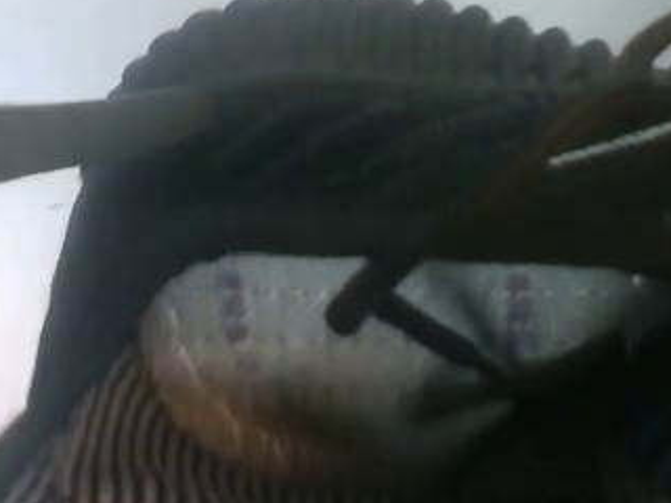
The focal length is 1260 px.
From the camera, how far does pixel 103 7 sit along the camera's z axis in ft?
1.79

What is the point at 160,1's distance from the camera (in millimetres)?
535

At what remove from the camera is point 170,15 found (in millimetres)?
530

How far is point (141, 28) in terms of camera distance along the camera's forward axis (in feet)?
1.76

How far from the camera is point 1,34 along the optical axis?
567 mm

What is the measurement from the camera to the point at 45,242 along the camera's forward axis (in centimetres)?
53.4
